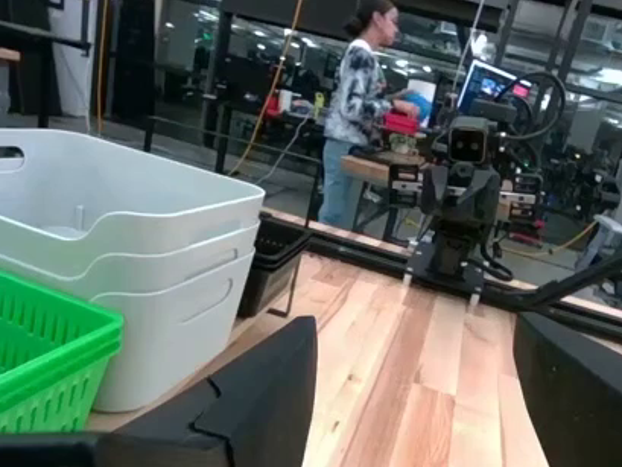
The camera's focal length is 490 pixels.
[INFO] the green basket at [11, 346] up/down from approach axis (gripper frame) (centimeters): down by 10.8
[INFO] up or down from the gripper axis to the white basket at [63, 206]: down
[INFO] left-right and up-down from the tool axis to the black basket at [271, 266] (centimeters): left by 10.4, down by 11.6
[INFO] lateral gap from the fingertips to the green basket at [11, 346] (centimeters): left by 24.0
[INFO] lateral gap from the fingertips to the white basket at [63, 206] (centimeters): left by 28.3
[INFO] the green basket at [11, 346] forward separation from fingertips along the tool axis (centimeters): 17.6
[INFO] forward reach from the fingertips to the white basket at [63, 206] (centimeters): 32.3
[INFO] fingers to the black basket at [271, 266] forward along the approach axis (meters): 0.334
